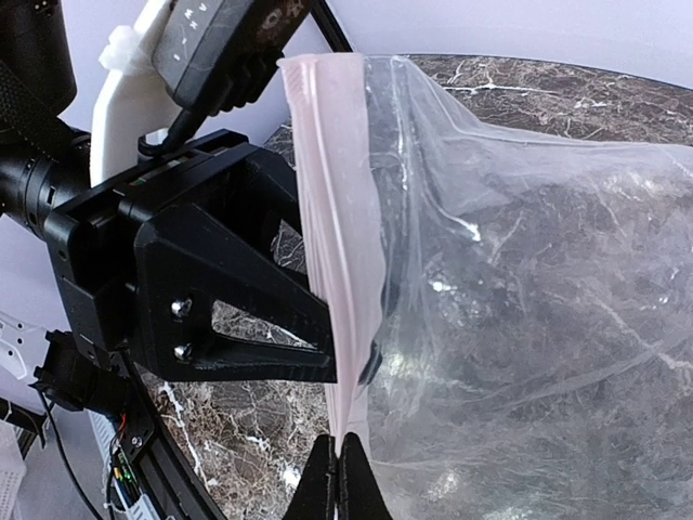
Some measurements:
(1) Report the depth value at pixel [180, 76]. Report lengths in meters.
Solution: ~0.088m
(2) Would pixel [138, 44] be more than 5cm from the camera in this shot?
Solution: yes
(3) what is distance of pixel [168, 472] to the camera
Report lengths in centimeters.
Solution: ~34.6cm
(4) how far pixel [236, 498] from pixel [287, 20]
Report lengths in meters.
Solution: ~0.371m
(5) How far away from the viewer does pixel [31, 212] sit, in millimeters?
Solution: ~125mm
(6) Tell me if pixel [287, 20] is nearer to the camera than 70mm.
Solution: no
